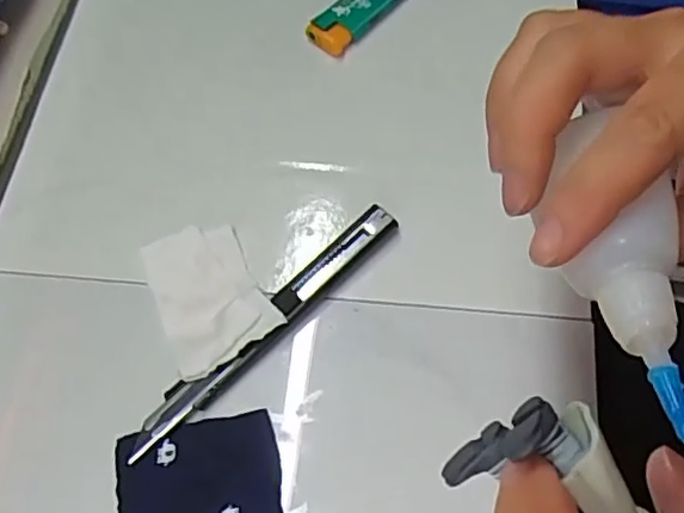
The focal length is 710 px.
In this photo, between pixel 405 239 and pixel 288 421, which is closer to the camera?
pixel 288 421

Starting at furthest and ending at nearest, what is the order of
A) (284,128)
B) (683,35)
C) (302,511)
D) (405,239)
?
(284,128) → (405,239) → (302,511) → (683,35)

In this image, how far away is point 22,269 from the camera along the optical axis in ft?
1.065

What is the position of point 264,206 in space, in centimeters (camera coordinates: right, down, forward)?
(-3.6, -2.3, 33.6)

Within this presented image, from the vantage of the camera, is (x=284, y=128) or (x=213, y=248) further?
(x=284, y=128)

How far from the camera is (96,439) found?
290 mm

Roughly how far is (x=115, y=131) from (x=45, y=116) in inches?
1.30

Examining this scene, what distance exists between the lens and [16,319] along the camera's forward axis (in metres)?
0.310

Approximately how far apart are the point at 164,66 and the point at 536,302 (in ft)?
0.749

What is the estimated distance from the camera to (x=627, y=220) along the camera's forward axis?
0.163 m

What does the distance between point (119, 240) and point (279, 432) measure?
0.383ft

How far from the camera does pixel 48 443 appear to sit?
28.8 cm

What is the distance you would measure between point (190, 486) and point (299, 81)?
0.207 metres

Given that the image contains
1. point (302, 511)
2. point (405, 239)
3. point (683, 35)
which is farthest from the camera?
point (405, 239)

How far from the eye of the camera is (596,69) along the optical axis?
175 millimetres

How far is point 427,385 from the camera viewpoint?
0.966 feet

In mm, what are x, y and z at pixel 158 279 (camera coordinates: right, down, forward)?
(-80, 10, 315)

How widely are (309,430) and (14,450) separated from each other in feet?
0.377

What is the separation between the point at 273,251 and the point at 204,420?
80 millimetres

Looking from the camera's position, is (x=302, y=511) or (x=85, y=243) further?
(x=85, y=243)

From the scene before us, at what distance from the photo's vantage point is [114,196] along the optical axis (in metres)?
0.344

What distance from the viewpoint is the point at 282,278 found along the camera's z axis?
31.6 cm

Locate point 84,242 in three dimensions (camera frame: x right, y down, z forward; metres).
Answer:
(-0.117, -0.006, 0.330)
